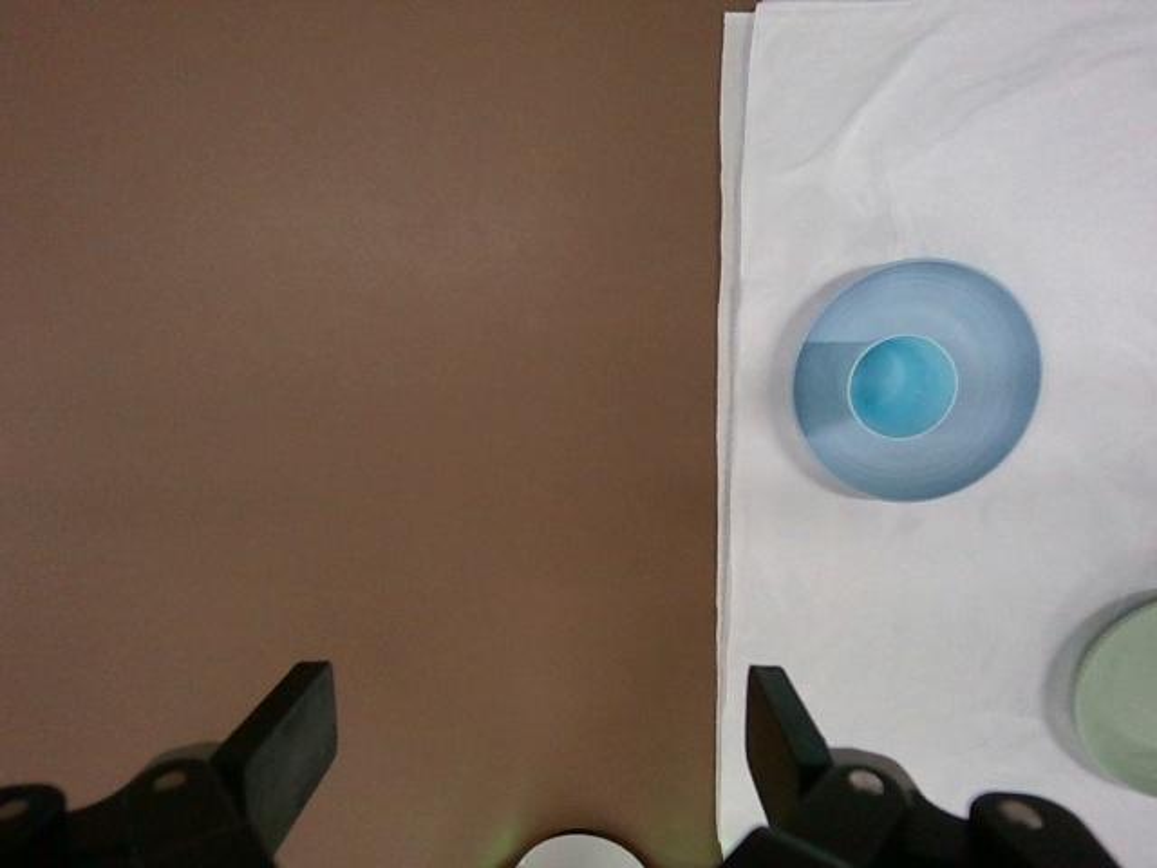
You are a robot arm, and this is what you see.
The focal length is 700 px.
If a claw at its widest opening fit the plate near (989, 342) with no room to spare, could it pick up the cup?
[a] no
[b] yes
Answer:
[b] yes
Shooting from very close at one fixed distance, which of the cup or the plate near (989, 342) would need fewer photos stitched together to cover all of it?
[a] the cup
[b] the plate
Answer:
[a] the cup
